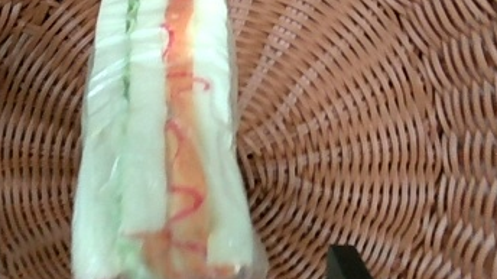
**Question:** The basket located at (421, 81) sideways from the fingers: how far? (in centimeters)
**Answer:** 11.3 to the right

**Question:** Please find the distance between the sandwich located at (163, 139) and the gripper's fingertips. (in centimeters)
**Answer:** 3.3

**Question:** What's the approach distance from the fingertips to the basket located at (421, 81)? (in centimeters)
**Answer:** 10.5

